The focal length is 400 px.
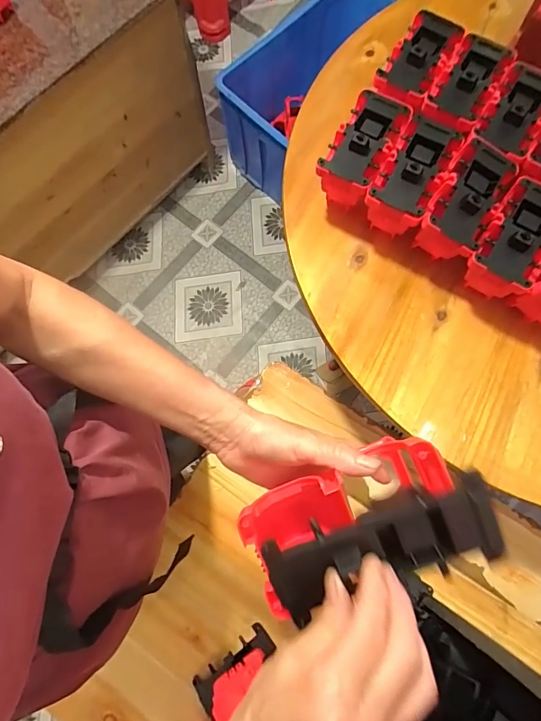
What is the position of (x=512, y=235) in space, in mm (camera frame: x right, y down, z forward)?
(305, -158, 506)

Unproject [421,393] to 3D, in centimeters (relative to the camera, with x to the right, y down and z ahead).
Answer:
(20.8, 4.5, 55.5)

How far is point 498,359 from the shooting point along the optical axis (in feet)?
1.863

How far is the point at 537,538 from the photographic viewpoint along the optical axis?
673mm

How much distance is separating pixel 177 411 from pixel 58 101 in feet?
2.908

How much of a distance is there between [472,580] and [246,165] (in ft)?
4.686

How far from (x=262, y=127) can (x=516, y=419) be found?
3.531 feet

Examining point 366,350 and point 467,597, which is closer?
point 366,350

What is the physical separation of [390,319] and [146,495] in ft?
1.319

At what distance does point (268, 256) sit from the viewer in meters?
1.402

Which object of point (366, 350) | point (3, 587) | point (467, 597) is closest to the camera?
point (3, 587)

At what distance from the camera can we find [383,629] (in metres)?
0.219

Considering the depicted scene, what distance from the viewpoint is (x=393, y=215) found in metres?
0.536

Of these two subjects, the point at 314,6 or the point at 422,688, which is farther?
the point at 314,6

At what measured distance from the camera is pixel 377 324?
0.576 m

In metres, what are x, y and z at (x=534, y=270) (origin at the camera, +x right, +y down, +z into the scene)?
(0.342, -0.117, 0.521)

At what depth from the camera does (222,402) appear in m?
0.337

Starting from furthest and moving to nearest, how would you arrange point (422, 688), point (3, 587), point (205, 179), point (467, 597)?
1. point (205, 179)
2. point (467, 597)
3. point (422, 688)
4. point (3, 587)

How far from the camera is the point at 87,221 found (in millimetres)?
1176

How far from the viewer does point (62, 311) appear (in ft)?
1.022

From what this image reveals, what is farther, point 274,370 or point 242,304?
point 242,304

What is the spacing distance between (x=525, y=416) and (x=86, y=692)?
0.764 metres

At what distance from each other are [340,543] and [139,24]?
109.4 cm
